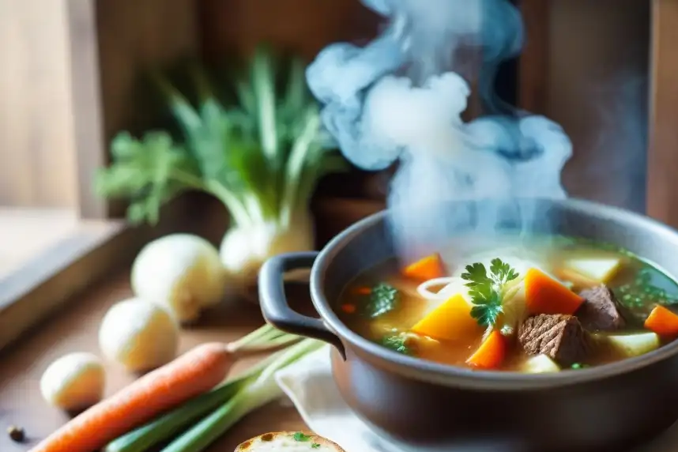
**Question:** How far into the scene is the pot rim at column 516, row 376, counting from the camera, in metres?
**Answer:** 0.777 metres.

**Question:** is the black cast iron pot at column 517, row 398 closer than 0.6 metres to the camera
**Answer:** Nope.

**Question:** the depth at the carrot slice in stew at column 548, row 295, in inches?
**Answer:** 35.5 inches.

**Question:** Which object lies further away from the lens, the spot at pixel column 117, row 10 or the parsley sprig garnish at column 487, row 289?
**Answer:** The spot at pixel column 117, row 10.

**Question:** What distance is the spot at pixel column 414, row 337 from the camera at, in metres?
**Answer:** 0.885 metres.

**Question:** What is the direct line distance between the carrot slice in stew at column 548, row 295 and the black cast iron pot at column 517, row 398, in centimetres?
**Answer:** 12.9 centimetres.

